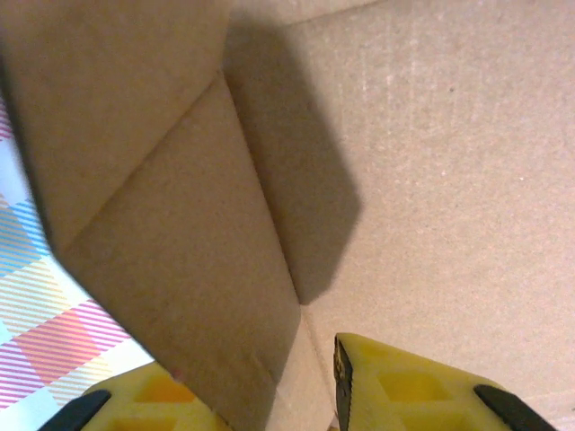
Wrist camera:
larger camera distance pixel (102,365) or pixel (368,340)	Pixel (102,365).
pixel (406,387) depth from viewpoint	7.1 centimeters.
camera range to pixel (25,321)	51.9 centimeters.
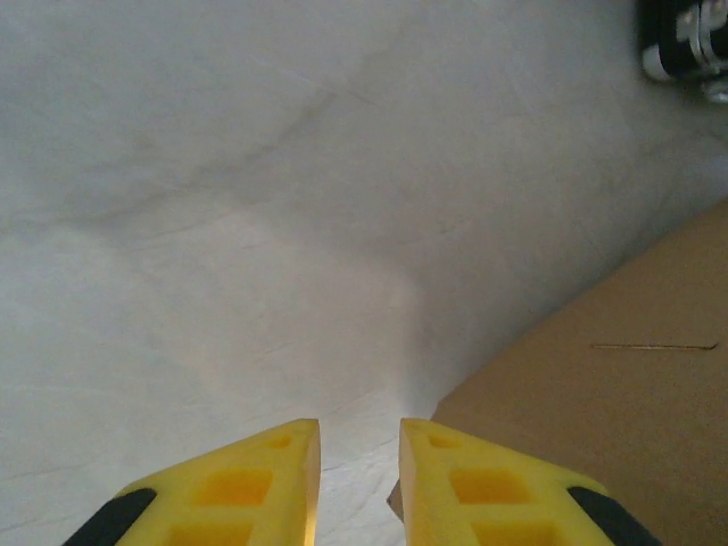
larger camera distance pixel (357,140) or pixel (410,485)	Pixel (357,140).
pixel (280,398) depth from viewpoint	17.9 centimeters.
camera range to pixel (413,127)	19.4 centimeters.
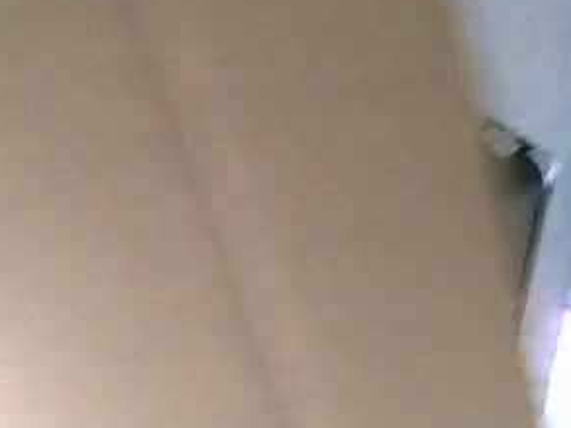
larger camera distance pixel (550,213) or pixel (538,224)	Pixel (550,213).
pixel (556,18) depth from viewpoint	46.0 centimeters.
camera range to pixel (497,144)	43.3 centimeters.
